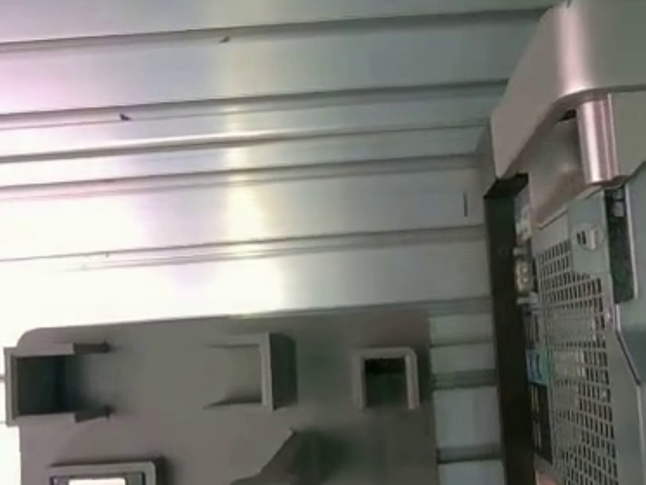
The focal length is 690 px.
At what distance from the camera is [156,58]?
0.40 metres

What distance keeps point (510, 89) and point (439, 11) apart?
13.0 cm

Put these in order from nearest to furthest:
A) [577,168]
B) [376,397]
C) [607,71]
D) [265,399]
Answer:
[607,71], [577,168], [265,399], [376,397]

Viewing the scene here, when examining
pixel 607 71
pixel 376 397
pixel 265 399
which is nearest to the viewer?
pixel 607 71

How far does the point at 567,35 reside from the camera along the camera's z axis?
0.21 m

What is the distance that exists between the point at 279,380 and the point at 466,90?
186 mm

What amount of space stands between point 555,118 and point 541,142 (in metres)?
0.03

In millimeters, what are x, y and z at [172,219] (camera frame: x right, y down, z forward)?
(-80, -12, 383)

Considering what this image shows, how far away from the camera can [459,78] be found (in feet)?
1.25

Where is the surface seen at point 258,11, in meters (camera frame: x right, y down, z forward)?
(-0.034, -0.126, 0.394)

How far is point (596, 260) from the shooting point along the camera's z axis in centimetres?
21.1

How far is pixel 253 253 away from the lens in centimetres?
37.7

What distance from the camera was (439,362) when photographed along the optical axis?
362 mm

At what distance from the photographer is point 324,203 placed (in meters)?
0.38

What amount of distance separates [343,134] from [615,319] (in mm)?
208

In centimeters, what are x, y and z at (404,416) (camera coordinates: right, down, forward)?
(4.3, 9.2, 35.4)

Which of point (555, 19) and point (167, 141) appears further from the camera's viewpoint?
point (167, 141)

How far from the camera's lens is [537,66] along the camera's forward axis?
233 millimetres

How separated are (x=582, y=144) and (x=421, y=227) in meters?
0.16

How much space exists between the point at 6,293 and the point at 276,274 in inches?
5.72

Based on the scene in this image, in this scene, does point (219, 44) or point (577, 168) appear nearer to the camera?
point (577, 168)

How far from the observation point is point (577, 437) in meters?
0.26

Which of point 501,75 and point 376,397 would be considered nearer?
point 376,397
